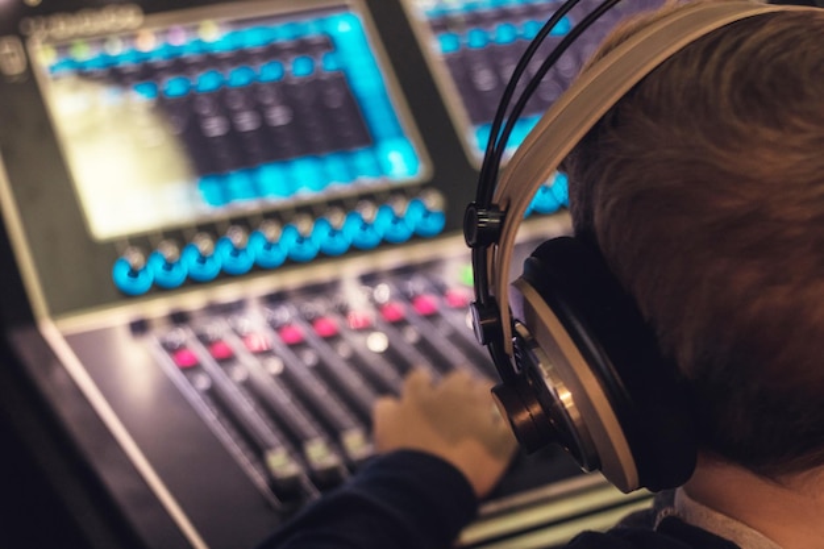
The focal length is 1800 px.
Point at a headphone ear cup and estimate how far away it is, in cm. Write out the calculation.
Position in the image: (616, 364)
Edge pixels: (550, 240), (677, 485)
Apparent size = sqrt((677 - 550)^2 + (485 - 240)^2) = 276 px
True size ≈ 11.3 cm
Distance from the camera = focal length * true size / apparent size = 1800 * 11.3 / 276 = 73.7 cm
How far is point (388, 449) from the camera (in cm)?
94.0
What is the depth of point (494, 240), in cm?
75.4
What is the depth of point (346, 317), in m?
1.025
